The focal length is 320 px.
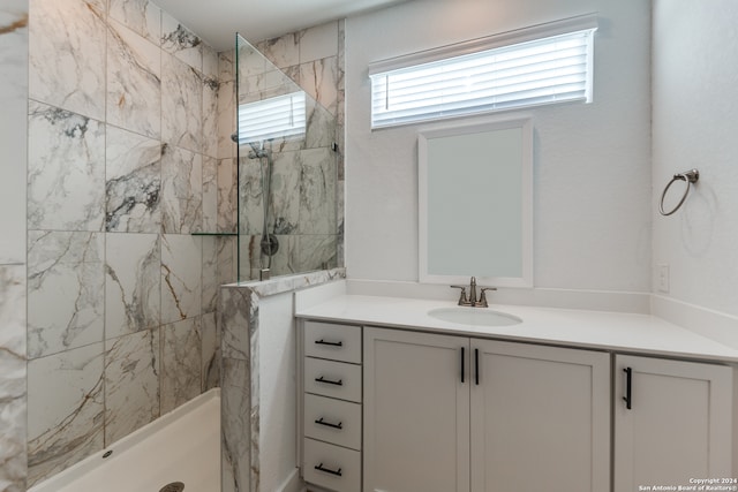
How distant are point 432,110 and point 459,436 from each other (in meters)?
1.69

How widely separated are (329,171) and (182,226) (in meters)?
1.08

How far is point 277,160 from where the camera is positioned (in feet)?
5.56

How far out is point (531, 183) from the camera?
1.68 m

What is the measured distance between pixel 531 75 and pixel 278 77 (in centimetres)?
135

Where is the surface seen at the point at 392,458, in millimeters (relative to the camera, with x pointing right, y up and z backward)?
(102, -914, -1364)

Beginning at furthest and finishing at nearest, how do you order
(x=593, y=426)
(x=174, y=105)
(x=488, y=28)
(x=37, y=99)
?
(x=174, y=105) → (x=488, y=28) → (x=37, y=99) → (x=593, y=426)

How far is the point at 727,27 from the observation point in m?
1.07

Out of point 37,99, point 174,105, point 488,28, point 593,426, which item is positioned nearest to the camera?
point 593,426

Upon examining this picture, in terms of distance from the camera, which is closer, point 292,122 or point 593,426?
point 593,426

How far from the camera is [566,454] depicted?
1128 millimetres

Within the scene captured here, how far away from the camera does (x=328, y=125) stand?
6.84 feet

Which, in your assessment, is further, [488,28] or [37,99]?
[488,28]

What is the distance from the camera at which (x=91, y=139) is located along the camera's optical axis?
164cm

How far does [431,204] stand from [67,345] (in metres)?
2.01

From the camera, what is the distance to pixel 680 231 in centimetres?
131

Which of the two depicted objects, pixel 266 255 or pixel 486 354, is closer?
pixel 486 354

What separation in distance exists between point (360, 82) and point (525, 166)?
46.2 inches

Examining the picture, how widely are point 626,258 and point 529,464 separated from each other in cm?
107

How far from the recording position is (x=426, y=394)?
4.31 feet

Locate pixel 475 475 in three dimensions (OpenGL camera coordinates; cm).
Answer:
(42, -90, -124)

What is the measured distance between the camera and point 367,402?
4.59 ft

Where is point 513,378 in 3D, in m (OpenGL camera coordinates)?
(0.55, -0.50, -1.20)
